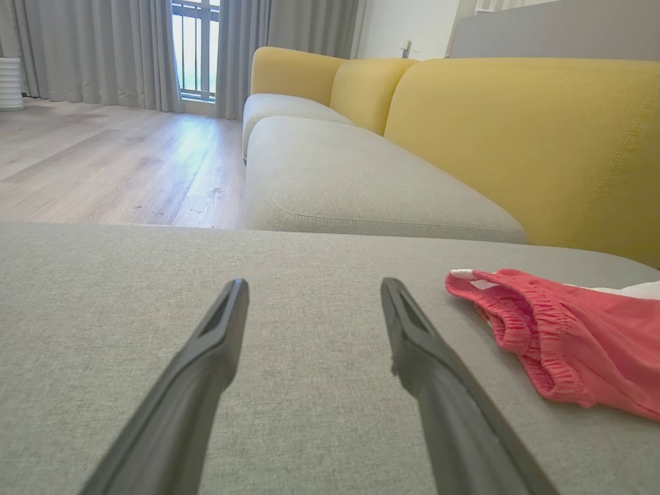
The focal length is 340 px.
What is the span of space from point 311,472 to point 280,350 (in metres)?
0.077

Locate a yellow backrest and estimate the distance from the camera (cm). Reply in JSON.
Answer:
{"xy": [560, 137], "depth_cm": 71.1}

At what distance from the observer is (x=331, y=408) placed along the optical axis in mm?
184

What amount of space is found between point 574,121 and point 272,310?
0.746 meters

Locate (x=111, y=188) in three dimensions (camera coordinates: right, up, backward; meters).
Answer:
(-0.932, 0.255, -1.381)

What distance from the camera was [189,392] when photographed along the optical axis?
0.216 ft

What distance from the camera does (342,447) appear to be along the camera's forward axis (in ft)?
0.543

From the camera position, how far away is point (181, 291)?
0.824ft

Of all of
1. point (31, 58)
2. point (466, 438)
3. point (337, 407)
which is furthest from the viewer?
point (31, 58)

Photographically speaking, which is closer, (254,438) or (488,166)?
(254,438)

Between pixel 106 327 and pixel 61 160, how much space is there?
1.865 meters

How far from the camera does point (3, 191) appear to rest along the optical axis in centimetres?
118.9

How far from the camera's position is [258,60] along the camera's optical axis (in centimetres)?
251.5

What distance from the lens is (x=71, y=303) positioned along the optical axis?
22.1cm

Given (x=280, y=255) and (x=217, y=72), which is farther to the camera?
(x=217, y=72)

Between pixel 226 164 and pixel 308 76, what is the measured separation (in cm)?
107.8

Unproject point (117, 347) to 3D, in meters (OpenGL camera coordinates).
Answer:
(-0.130, -0.061, -0.194)

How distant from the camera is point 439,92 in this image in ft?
3.915
